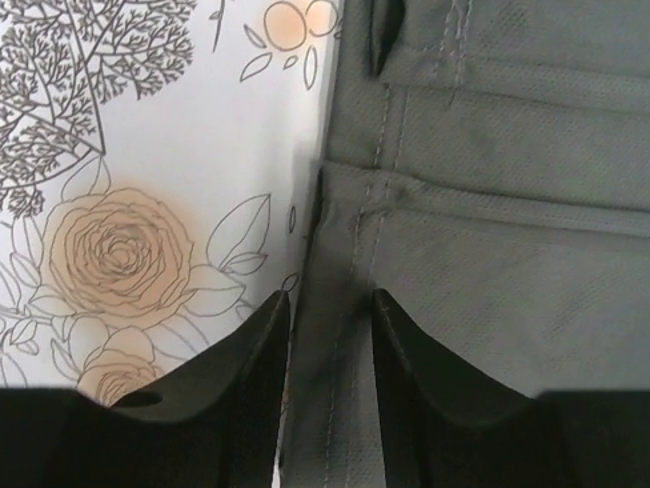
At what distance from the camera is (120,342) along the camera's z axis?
151 mm

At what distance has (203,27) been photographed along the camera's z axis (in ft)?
0.448

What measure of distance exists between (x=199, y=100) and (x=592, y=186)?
4.67 inches

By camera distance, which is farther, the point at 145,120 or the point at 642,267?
the point at 642,267

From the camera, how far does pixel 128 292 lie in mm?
149

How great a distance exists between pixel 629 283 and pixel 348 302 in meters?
0.090

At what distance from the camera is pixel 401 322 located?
11.7 centimetres

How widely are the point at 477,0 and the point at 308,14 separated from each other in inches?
1.86

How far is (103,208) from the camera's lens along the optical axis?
14.3cm

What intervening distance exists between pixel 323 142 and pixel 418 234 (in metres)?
0.039

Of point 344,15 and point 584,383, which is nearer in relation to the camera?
point 344,15

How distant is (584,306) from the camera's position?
16.4 centimetres

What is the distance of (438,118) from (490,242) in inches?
1.58

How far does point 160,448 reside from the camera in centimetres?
4.6

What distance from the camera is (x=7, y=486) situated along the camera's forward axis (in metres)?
0.031

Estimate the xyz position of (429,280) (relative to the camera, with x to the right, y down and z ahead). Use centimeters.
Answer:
(3.1, 1.1, 15.6)

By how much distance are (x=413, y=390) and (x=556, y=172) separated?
102 mm

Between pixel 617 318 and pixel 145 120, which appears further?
pixel 617 318

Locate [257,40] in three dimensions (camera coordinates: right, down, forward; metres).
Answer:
(-0.018, -0.054, 0.139)

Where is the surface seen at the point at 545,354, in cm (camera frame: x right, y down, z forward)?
(7.0, 3.5, 16.6)

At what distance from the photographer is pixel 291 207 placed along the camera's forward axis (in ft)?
0.488
